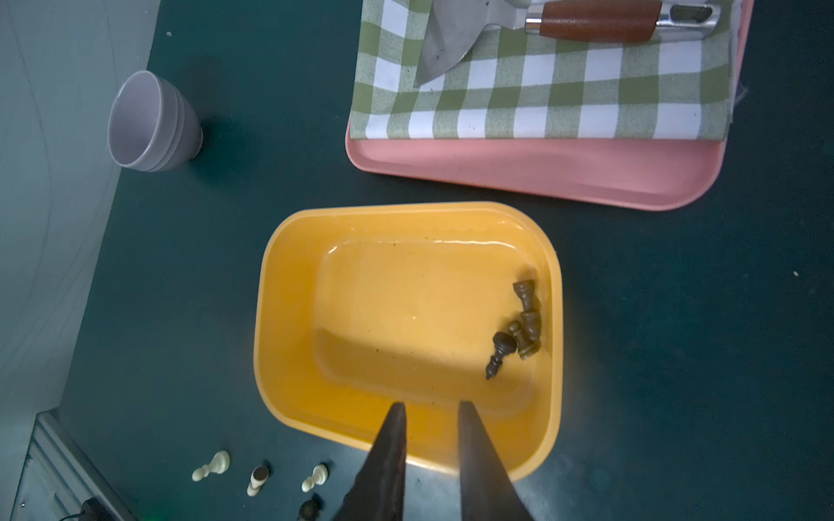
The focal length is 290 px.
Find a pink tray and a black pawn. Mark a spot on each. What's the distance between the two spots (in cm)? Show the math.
Pink tray: at (644, 174), depth: about 21.5 cm
Black pawn: at (505, 342), depth: about 23.0 cm
Gap in the image plane: about 15.4 cm
Depth gap = 23.0 - 21.5 = 1.5 cm
Distance = sqrt(gap in the image plane^2 + depth gap^2) = sqrt(15.4^2 + 1.5^2) = 15.5 cm
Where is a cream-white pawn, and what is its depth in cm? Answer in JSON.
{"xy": [221, 460], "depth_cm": 34.0}
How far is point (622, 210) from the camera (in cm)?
22.4
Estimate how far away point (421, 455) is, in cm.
19.4
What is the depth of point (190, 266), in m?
0.406
